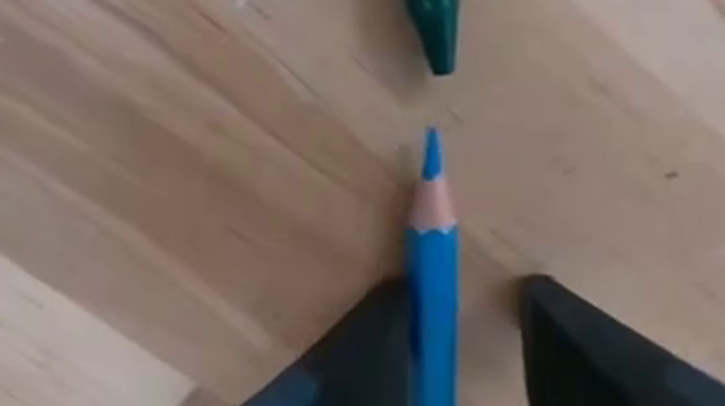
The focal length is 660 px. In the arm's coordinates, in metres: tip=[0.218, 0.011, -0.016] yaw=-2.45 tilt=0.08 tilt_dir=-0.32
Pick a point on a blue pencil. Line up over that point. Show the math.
Blue pencil: pixel (431, 237)
Where the gripper would land: (472, 303)
Gap right in the picture ≈ -0.007 m
Gap up in the picture ≈ 0.015 m
Picture right, in the arm's axes = (cos(yaw), sin(yaw)) = (cos(-2.45), sin(-2.45)) = (-0.770, -0.638)
Picture up, in the arm's axes = (-sin(yaw), cos(yaw)) = (0.638, -0.770)
Move = gap right × picture right + gap up × picture up = -0.007 × (-0.770, -0.638) + 0.015 × (0.638, -0.770) = (0.015, -0.007) m
Goal = tip + move = (0.218, 0.011) + (0.015, -0.007) = (0.233, 0.004) m
Length of the move = √(0.015² + (-0.007)²) = 0.017 m
Already lined up (within 0.02 m)? 0.017 < 0.02, so yes
